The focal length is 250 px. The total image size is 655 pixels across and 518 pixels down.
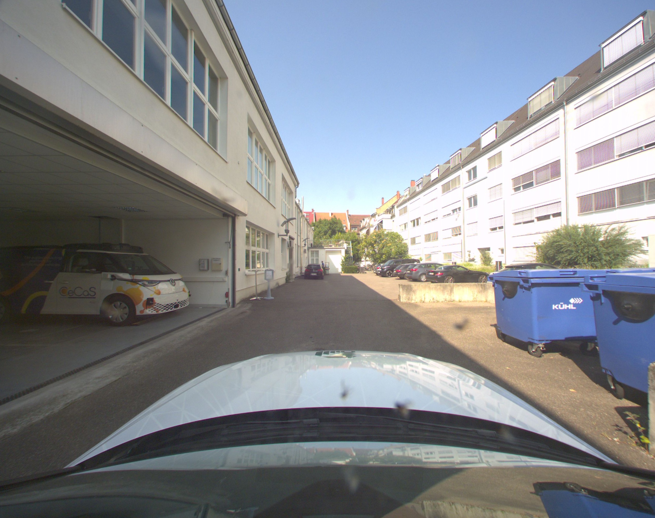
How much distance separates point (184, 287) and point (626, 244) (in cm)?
1956

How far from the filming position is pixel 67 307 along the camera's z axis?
5.92 metres

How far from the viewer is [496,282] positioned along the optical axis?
14.7 ft

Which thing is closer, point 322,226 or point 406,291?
point 406,291

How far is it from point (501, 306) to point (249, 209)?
905cm

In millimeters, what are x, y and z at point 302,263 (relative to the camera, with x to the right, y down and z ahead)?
(-3568, 699, 29213)

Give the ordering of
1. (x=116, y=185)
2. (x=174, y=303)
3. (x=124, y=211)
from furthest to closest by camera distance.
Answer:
(x=124, y=211)
(x=174, y=303)
(x=116, y=185)

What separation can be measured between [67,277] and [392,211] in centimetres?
5332

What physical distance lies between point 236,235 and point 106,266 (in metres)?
3.62

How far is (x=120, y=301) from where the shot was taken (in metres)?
5.88

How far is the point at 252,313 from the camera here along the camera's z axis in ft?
24.1

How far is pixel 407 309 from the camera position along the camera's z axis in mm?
7582

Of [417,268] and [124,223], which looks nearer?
[124,223]

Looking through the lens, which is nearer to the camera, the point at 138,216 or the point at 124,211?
the point at 124,211

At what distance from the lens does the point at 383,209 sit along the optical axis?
63649mm

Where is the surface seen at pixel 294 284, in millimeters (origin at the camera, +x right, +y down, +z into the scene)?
(-2457, 1780, 16170)

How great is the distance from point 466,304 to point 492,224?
2024 cm

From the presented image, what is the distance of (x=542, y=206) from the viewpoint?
19299 mm

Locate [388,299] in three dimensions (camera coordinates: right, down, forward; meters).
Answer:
(2.16, 1.58, 9.48)

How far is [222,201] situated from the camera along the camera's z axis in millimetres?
6943

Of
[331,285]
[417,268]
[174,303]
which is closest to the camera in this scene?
[174,303]

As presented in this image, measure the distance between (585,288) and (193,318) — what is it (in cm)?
952

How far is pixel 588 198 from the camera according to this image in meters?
16.2
